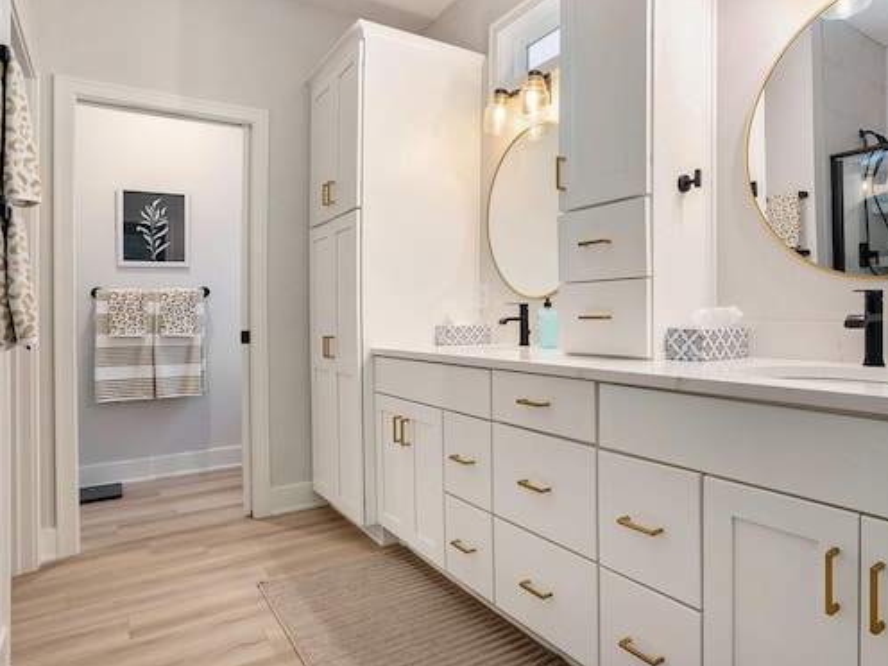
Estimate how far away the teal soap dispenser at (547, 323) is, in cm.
231.9
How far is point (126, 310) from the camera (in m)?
3.697
